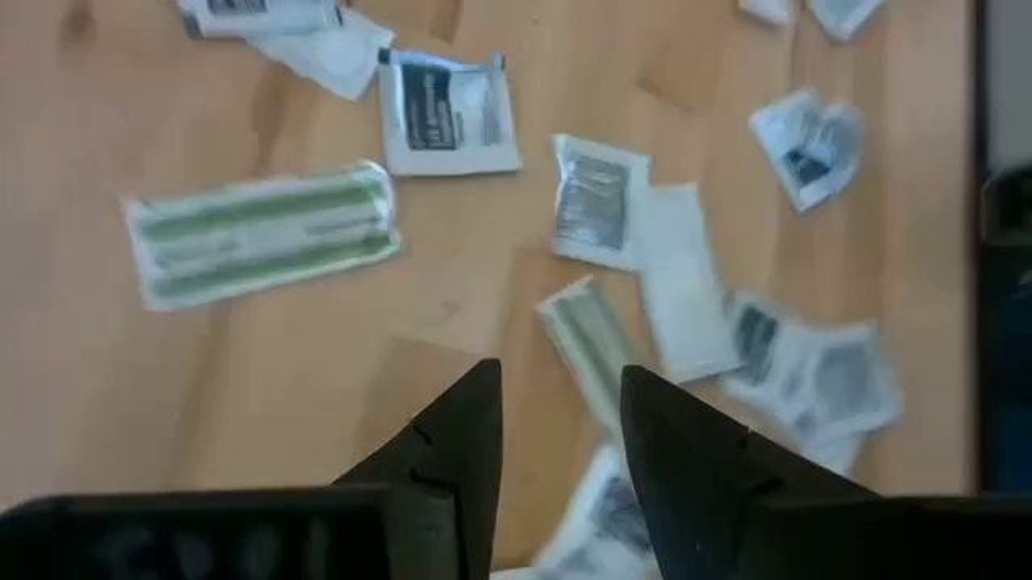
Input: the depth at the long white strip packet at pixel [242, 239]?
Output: 190 millimeters.
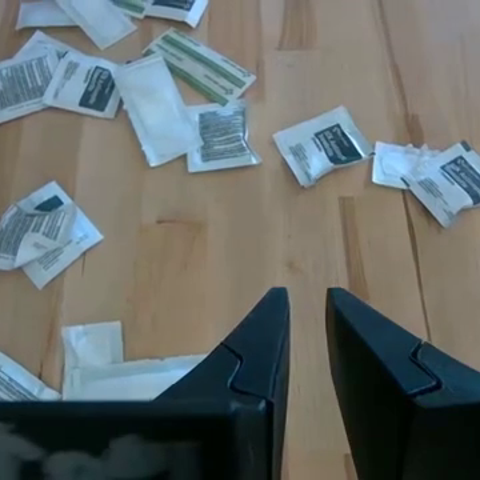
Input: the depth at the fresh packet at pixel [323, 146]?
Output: 304 millimeters.
